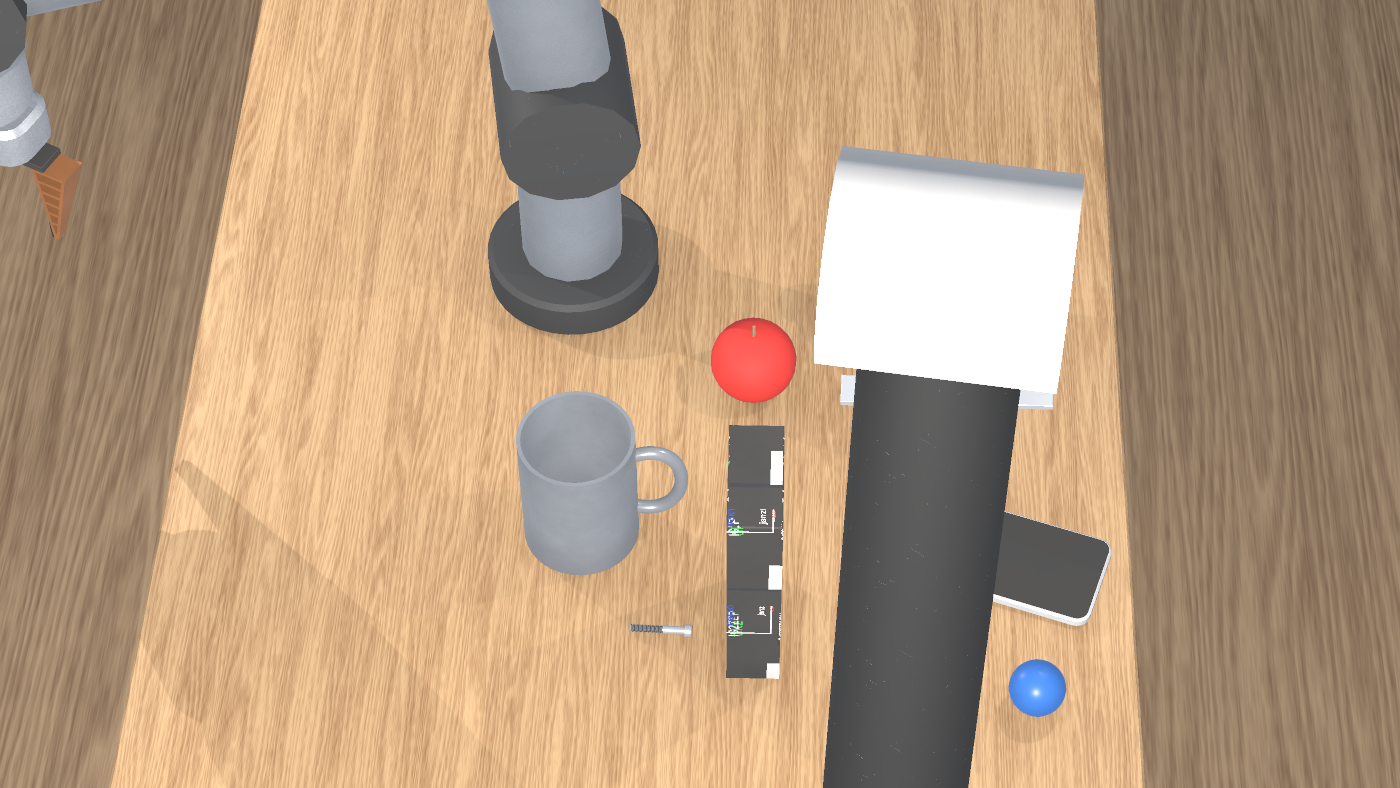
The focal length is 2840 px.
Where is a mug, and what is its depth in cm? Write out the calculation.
Location: (589, 509)
Opposite edges: (520, 424), (637, 535)
Size in pixels = √((637 − 520)² + (535 − 424)²) = 161 px
True size ≈ 12.1 cm
Distance = focal length × true size / size in pixels = 2840 × 12.1 / 161 = 213.4 cm
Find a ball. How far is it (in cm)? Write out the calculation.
Location: (1037, 688)
Opposite edges: (1037, 659), (1037, 716)
Size in pixels = 716 − 659 = 57 px
True size ≈ 3.9 cm
Distance = focal length × true size / size in pixels = 2840 × 3.9 / 57 = 194.3 cm
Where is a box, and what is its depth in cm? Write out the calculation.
Location: (754, 550)
Opposite edges: (726, 551), (782, 552)
Size in pixels = √((782 − 726)² + (552 − 551)²) = 56 px
True size ≈ 3.7 cm
Distance = focal length × true size / size in pixels = 2840 × 3.7 / 56 = 187.6 cm
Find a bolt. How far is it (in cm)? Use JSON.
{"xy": [664, 629], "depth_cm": 202.3}
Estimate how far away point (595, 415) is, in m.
2.041
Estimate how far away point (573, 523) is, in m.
2.010
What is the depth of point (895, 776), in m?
1.447
